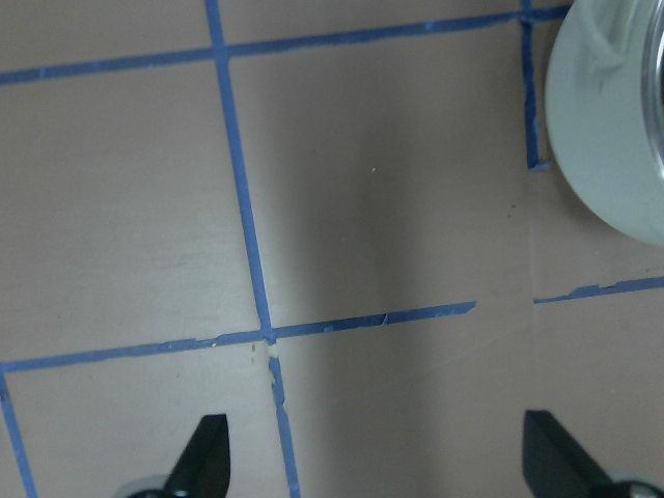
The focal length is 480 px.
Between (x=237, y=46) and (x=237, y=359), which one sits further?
(x=237, y=359)

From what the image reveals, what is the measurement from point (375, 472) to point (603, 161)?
0.333m

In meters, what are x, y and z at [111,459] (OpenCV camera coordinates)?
(-0.204, 0.191, 0.440)

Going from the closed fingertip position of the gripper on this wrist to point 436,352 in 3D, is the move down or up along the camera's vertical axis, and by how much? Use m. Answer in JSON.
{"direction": "down", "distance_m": 0.034}

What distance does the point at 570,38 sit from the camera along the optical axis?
345 millimetres

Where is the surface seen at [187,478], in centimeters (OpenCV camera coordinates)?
(-3.4, 5.3, 11.1)

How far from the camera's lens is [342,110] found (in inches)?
15.49

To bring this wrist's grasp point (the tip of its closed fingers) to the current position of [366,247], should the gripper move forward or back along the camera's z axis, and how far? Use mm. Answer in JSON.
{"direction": "forward", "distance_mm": 255}

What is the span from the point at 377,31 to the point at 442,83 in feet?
0.220

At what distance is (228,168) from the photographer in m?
0.398

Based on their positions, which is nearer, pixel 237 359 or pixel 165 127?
pixel 165 127

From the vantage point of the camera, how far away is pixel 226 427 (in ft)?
0.475

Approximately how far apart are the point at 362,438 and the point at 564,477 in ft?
1.156

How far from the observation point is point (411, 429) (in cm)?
44.9

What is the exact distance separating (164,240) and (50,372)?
6.25 inches

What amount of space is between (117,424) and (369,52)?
0.391m

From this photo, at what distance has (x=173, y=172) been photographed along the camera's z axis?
396mm

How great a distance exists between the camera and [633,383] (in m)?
0.451

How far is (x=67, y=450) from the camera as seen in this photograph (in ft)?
1.432

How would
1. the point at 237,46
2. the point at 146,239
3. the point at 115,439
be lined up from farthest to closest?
the point at 115,439 → the point at 146,239 → the point at 237,46

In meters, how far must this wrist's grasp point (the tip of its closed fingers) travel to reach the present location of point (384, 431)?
0.310

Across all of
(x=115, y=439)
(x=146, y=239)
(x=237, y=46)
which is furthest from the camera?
(x=115, y=439)

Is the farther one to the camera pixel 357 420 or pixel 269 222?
pixel 357 420

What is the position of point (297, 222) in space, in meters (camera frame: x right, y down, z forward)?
(-0.032, -0.024, 0.409)

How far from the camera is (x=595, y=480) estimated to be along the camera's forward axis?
0.109 m

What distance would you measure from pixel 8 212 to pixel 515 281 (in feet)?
1.424

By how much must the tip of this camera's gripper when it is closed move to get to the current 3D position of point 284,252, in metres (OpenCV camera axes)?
(-0.055, -0.056, 0.253)
